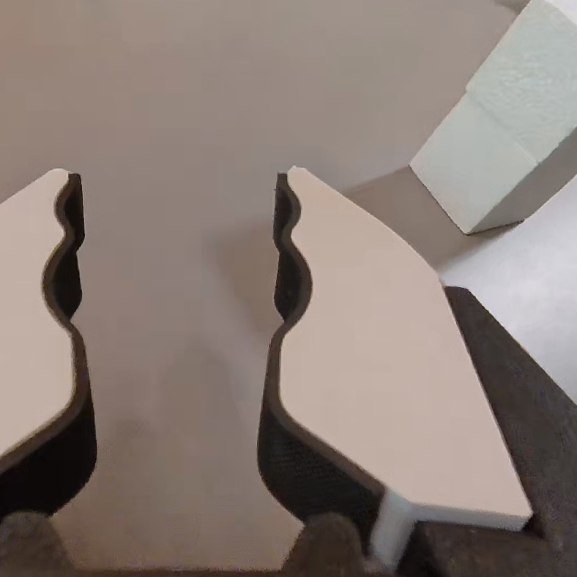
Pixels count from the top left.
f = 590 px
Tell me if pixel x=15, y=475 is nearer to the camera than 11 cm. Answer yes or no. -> Yes
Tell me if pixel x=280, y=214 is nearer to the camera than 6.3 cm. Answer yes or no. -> No
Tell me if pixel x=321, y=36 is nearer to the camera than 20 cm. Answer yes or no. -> No
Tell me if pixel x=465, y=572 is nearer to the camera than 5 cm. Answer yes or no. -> No
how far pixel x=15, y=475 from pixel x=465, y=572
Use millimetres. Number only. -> 47
